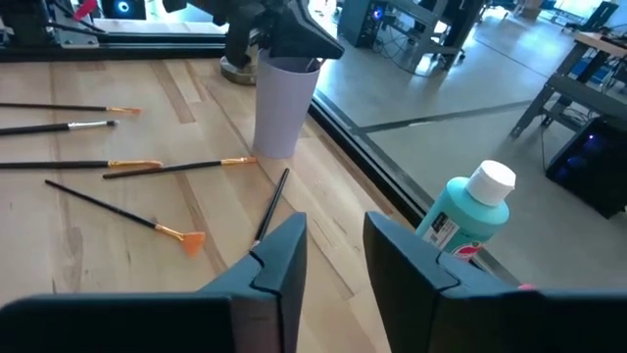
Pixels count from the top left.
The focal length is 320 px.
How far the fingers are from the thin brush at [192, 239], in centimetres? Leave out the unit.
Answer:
24.7
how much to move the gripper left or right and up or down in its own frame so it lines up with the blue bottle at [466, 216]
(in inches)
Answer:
right 4.1; down 2.2
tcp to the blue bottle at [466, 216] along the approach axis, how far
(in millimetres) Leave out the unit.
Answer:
111
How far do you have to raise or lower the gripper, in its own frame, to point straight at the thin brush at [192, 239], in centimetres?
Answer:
down 11.7
